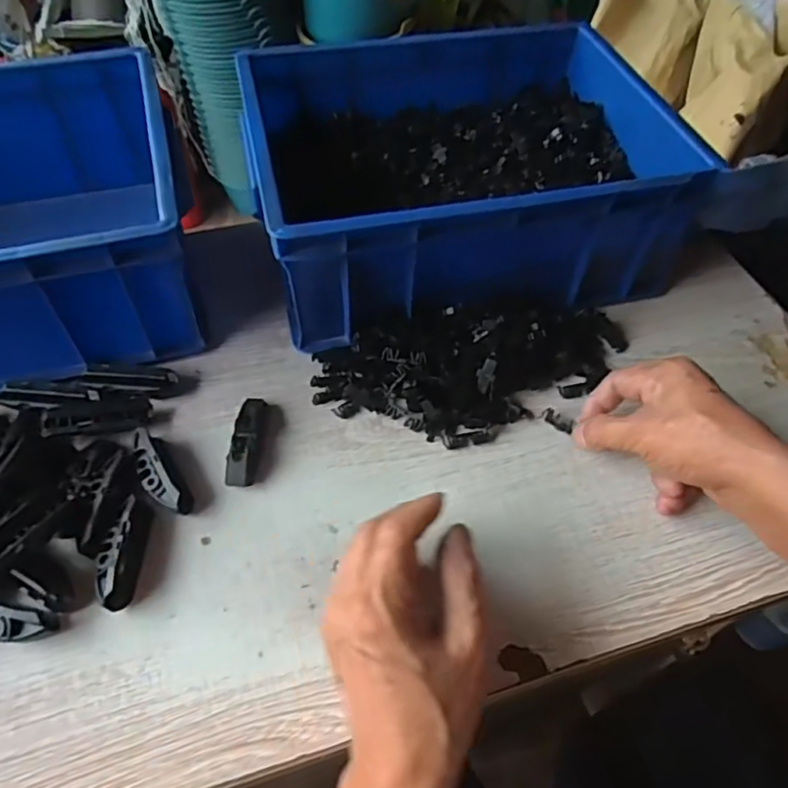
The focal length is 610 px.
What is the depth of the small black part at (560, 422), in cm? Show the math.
Opposite edges: (543, 412), (573, 429)
Real size ≈ 2.6 cm
Size in the image = √((573 − 543)² + (429 − 412)²) = 34 px
Depth = focal length × real size / size in the image = 610 × 2.6 / 34 = 46.6 cm
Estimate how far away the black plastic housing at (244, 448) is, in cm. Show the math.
Opposite edges: (256, 398), (236, 487)
Real size ≈ 6.5 cm
Size in the image = √((256 − 236)² + (487 − 398)²) = 91 px
Depth = focal length × real size / size in the image = 610 × 6.5 / 91 = 43.6 cm
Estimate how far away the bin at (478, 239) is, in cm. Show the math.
Opposite edges: (267, 236), (721, 161)
Real size ≈ 40.9 cm
Size in the image = √((721 − 267)² + (236 − 161)²) = 460 px
Depth = focal length × real size / size in the image = 610 × 40.9 / 460 = 54.2 cm
